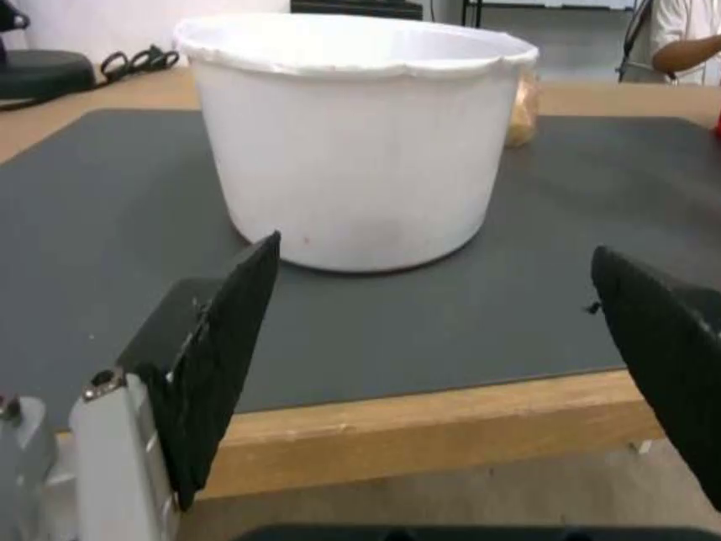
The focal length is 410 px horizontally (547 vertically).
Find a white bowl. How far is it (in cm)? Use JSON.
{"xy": [357, 129], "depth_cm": 20.3}
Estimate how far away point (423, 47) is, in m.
0.364
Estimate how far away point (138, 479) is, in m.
0.063
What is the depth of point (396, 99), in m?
0.200
